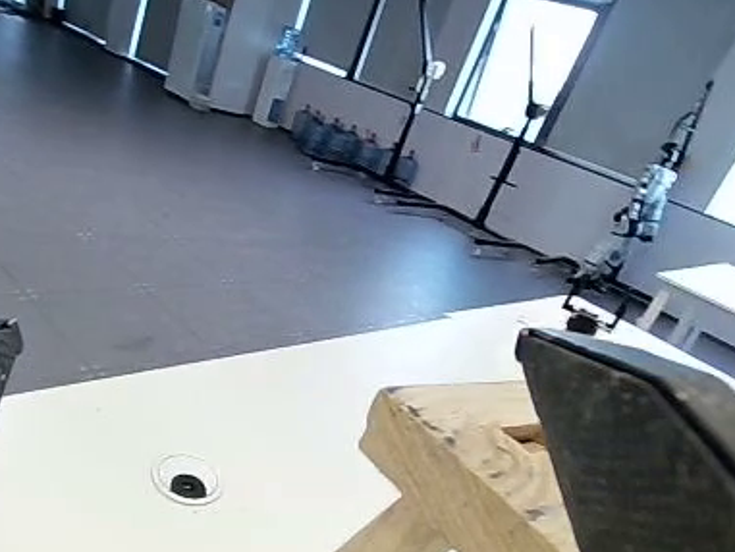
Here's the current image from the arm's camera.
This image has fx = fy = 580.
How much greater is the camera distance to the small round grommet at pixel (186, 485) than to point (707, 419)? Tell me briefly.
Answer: The gap is 39.0 centimeters.
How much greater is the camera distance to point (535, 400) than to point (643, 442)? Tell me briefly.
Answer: The gap is 2.6 centimeters.
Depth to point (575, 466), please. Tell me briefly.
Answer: Roughly 8.2 centimeters from the viewpoint.
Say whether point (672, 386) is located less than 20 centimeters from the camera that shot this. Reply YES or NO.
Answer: YES.
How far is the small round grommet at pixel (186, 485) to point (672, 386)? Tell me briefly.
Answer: Close to 45.6 centimeters.
